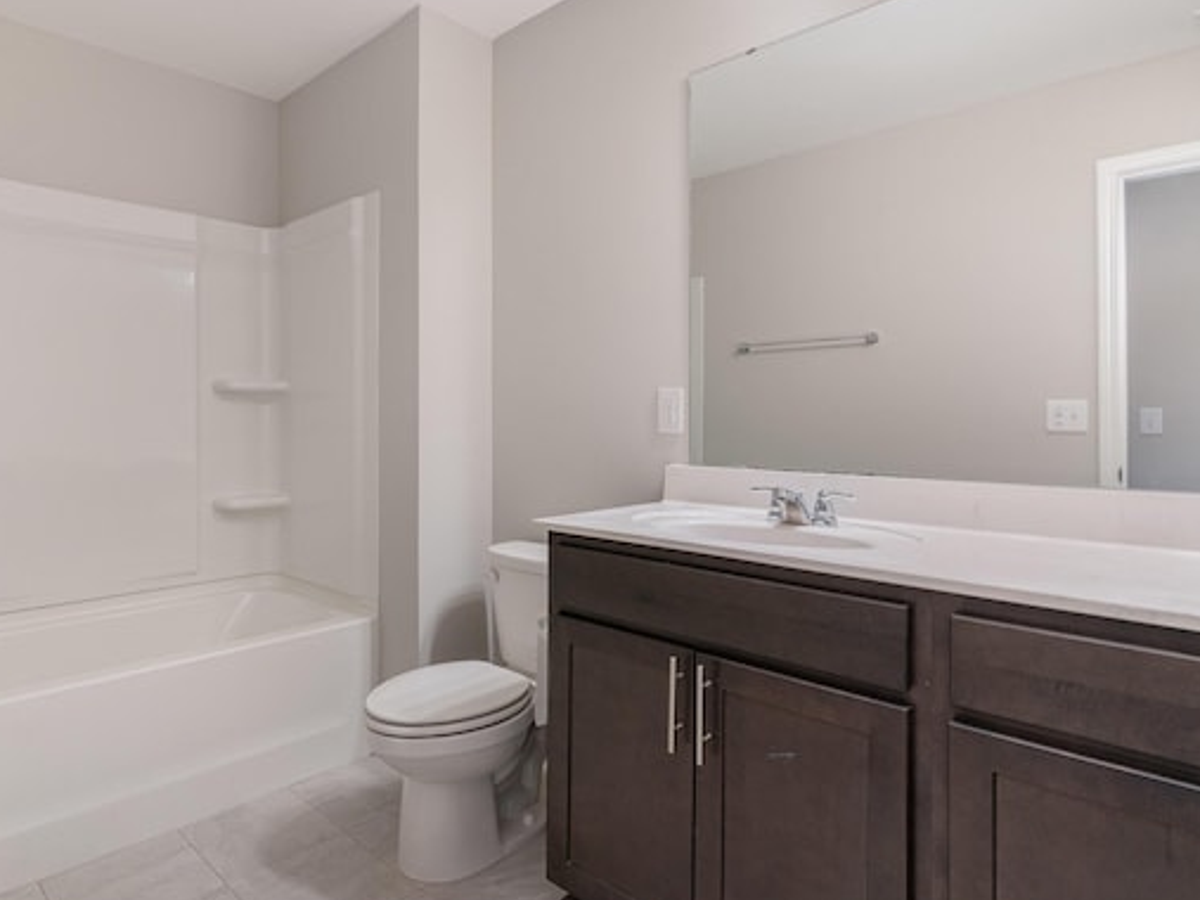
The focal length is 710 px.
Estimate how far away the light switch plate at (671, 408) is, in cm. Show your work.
Edges: (671, 386), (671, 435)
Physical span ~ 13.8 cm
Apparent span = 435 - 386 = 49 px
Depth = focal length * physical span / apparent span = 710 * 13.8 / 49 = 200.0 cm
